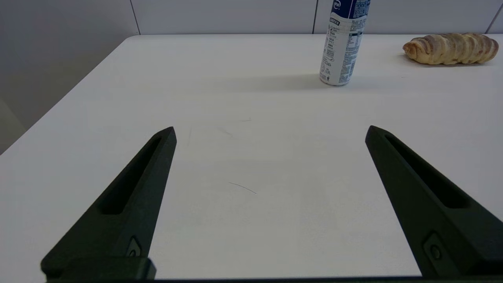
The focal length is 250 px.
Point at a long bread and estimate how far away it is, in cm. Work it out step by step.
Pixel: (451, 48)
Opposite edges: (450, 33), (451, 64)
Size in the image = sqrt((451 - 450)^2 + (64 - 33)^2) = 31 px
Physical size ≈ 5.5 cm
Depth = focal length * physical size / size in the image = 250 * 5.5 / 31 = 44.4 cm
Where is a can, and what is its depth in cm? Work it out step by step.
Pixel: (342, 43)
Opposite edges: (325, 37), (360, 44)
Size in the image = sqrt((360 - 325)^2 + (44 - 37)^2) = 36 px
Physical size ≈ 4.9 cm
Depth = focal length * physical size / size in the image = 250 * 4.9 / 36 = 34.0 cm
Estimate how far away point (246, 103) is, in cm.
36.1
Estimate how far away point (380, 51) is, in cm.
50.5
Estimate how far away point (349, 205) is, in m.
0.230
